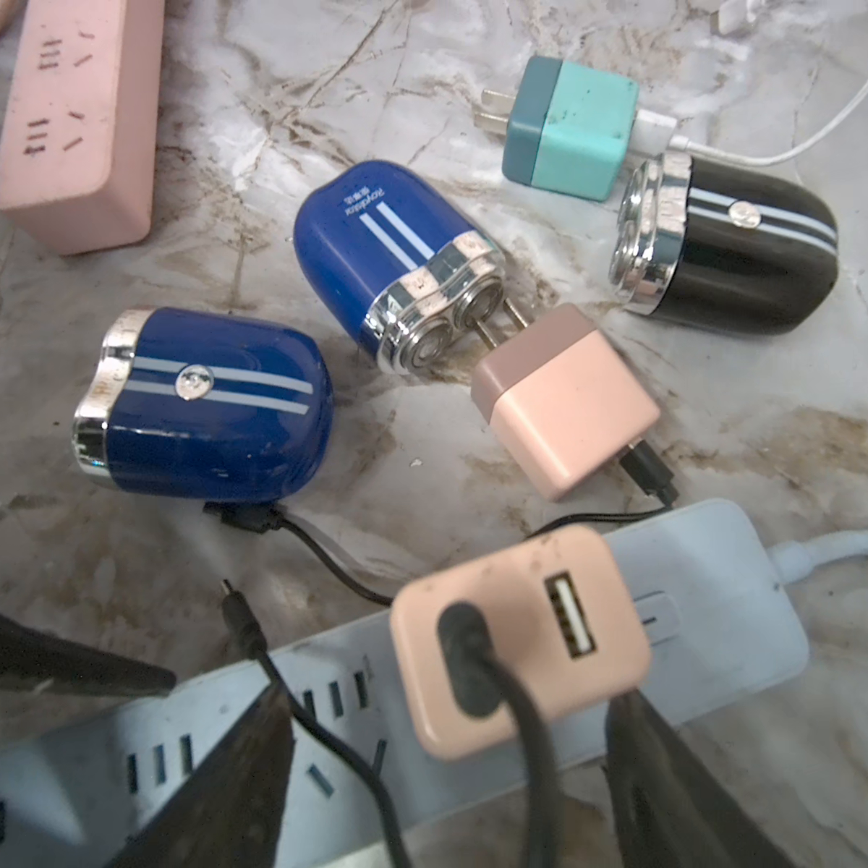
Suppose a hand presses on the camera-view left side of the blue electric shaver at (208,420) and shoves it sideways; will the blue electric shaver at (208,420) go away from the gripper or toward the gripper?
toward the gripper
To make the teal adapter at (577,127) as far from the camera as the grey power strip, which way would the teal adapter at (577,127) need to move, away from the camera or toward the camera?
toward the camera
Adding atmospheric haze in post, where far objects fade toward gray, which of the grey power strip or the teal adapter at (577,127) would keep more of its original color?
the grey power strip
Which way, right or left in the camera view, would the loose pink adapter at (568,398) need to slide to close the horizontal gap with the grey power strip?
right
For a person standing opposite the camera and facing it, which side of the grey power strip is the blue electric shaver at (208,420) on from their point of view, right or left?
right
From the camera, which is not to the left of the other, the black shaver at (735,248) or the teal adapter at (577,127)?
the black shaver
